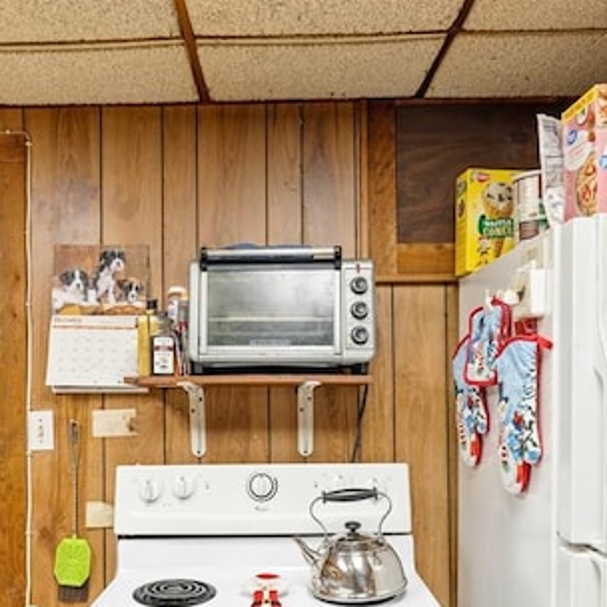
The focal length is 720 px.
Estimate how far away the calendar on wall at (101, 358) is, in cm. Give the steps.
Edges: (47, 353), (139, 353)
Physical size ≈ 24.4 cm
Apparent size = 139 - 47 = 92 px
Depth = focal length * physical size / apparent size = 720 * 24.4 / 92 = 191.0 cm
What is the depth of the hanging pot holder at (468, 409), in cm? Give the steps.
Edges: (466, 336), (476, 466)
Physical size ≈ 30.5 cm
Apparent size = sqrt((476 - 466)^2 + (466 - 336)^2) = 130 px
Depth = focal length * physical size / apparent size = 720 * 30.5 / 130 = 168.9 cm
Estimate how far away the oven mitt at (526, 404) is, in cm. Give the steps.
Edges: (525, 334), (512, 494)
Physical size ≈ 30.6 cm
Apparent size = sqrt((525 - 512)^2 + (494 - 334)^2) = 161 px
Depth = focal length * physical size / apparent size = 720 * 30.6 / 161 = 136.8 cm
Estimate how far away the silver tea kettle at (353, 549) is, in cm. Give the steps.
Edges: (350, 486), (350, 605)
Physical size ≈ 25.8 cm
Apparent size = 605 - 486 = 119 px
Depth = focal length * physical size / apparent size = 720 * 25.8 / 119 = 156.1 cm
